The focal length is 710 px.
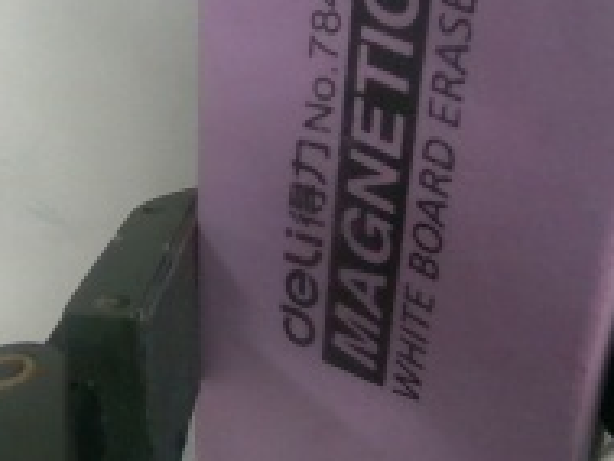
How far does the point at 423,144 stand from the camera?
6.9cm

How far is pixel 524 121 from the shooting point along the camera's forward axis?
2.54 inches

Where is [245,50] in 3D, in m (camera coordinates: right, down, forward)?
(-0.007, -0.019, 0.076)

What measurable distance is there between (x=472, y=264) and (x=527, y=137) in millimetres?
14

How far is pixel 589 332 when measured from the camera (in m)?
0.067

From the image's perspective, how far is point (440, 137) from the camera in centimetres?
6.8

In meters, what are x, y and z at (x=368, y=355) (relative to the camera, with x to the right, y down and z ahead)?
(0.007, 0.014, 0.079)

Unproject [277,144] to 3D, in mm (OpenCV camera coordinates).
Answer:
(-3, -9, 77)

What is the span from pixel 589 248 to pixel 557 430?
0.020 m

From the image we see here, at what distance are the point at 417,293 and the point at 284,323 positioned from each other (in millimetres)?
17

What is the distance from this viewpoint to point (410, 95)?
0.224 ft

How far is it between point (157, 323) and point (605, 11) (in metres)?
0.051

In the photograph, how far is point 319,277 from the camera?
0.258 feet

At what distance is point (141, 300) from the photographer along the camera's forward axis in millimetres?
70

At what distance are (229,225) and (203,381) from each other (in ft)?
0.074

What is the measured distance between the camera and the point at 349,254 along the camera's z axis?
0.076m

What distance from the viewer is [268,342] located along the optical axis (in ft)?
0.279

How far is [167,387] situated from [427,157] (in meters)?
0.037
